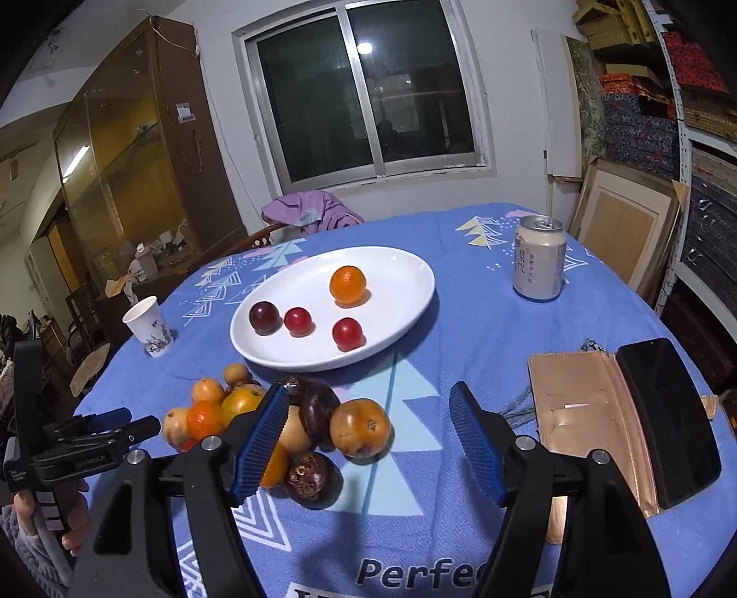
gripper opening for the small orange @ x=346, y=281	47 millimetres
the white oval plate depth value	367 millimetres
